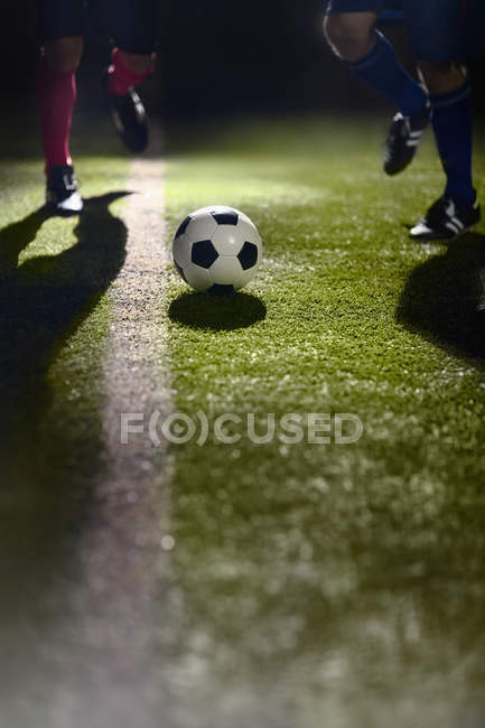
[request] Please tell me the depth of the soccer ball at pixel 217,250 as seen from the camera. I need it in feet. Round it. Return JSON.
[reply] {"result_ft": 8}
[request] Before the grasp: does the red sock at pixel 55,112 fit within a 0.2 feet grip aperture? Return JSON.
[reply] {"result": false}
[request] Find the depth of the red sock at pixel 55,112. I need it in feet. Round it. Return JSON.
[reply] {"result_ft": 10}
[request] Length of the straight line joining the blue sock at pixel 455,141 and the soccer ball at pixel 217,250? I need it in feet. Round it. Return JSON.
[reply] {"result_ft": 3}
